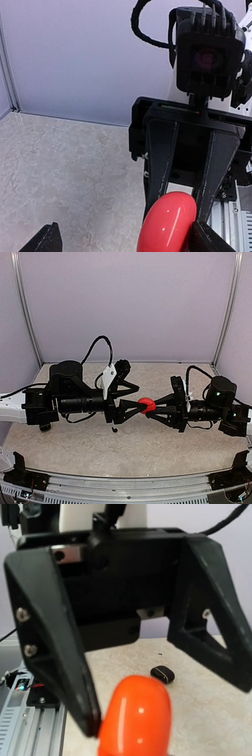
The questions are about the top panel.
Input: What is the lateral distance, with direction, from the gripper tips to the case seen at (166,235)?
Output: Right 18 millimeters.
